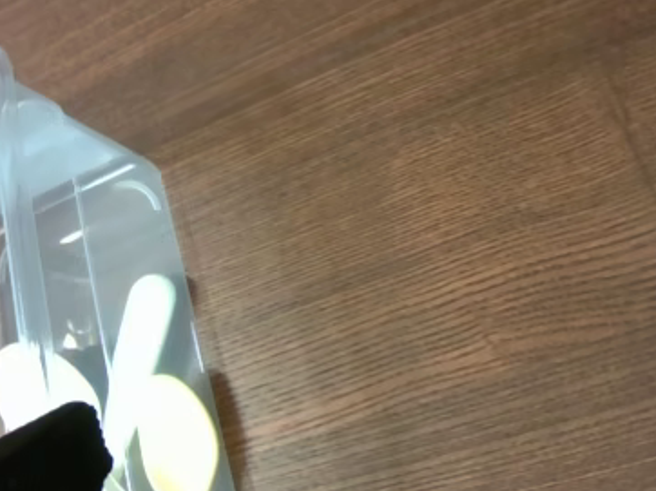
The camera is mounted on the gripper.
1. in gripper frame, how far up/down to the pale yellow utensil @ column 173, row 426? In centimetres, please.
down: 10.3 cm
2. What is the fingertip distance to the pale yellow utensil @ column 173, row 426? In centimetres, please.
17.2 cm
